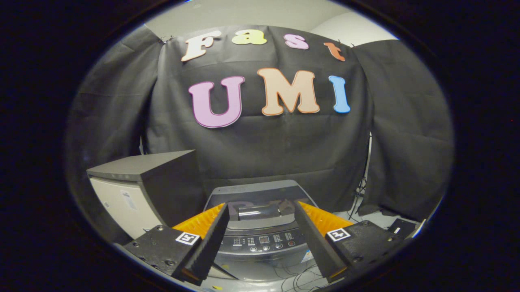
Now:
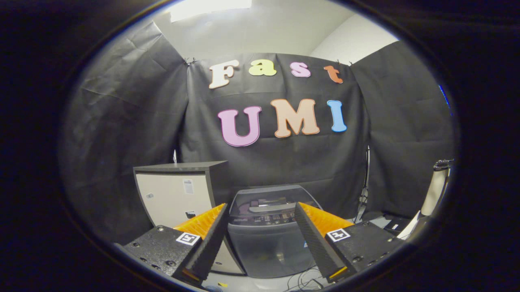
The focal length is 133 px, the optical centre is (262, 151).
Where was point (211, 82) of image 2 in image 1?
[184, 55]
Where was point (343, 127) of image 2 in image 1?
[347, 108]
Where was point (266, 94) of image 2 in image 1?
[252, 63]
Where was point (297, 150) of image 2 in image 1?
[291, 133]
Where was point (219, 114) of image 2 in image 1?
[190, 89]
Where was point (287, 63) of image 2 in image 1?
[281, 35]
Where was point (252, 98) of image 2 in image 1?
[234, 67]
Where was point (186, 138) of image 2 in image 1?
[152, 122]
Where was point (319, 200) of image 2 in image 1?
[314, 196]
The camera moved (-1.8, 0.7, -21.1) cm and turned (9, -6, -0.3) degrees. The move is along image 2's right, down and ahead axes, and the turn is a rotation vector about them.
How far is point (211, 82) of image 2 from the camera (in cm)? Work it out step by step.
In image 1: (184, 55)
Lens distortion: too large to triangulate
Depth by eye ≈ 84.8 cm
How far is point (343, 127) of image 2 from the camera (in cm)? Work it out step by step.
In image 1: (347, 108)
Lens distortion: too large to triangulate
Depth by eye ≈ 87.8 cm
